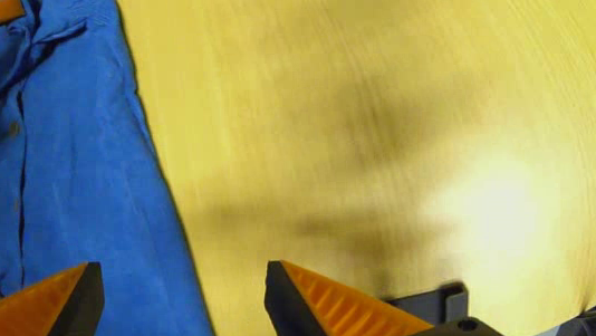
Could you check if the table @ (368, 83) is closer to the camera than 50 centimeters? yes
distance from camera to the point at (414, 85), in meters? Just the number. 0.219
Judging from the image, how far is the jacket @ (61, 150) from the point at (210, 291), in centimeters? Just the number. 22.0
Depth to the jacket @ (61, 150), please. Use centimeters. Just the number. 30.3
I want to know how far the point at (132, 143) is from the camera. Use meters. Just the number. 0.275
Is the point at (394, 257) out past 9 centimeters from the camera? yes
